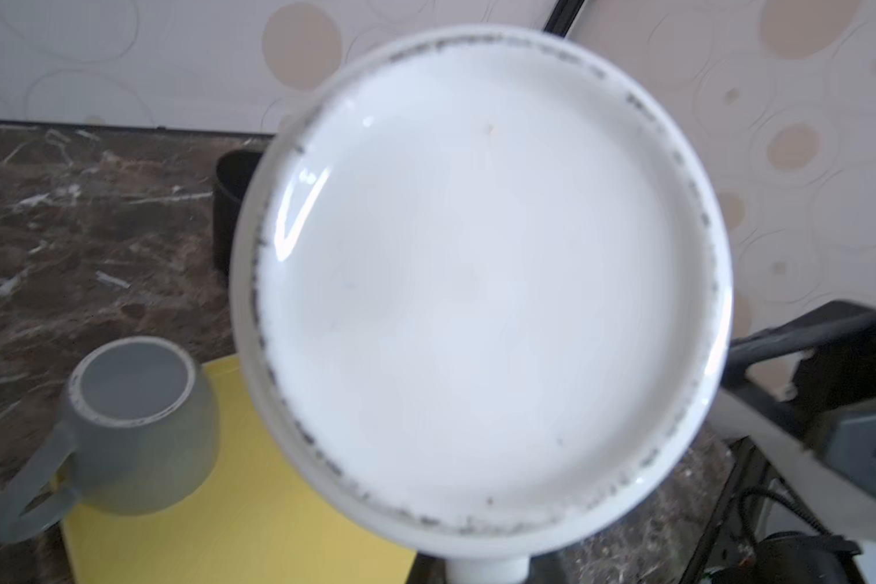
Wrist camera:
Q: From the viewpoint of someone looking out from the camera, is the grey mug at pixel <136, 430> on their left or right?
A: left
Q: Which way in the image would the grey mug at pixel <136, 430> need to slide to cover the white mug at pixel <483, 268>, left or right?
A: right
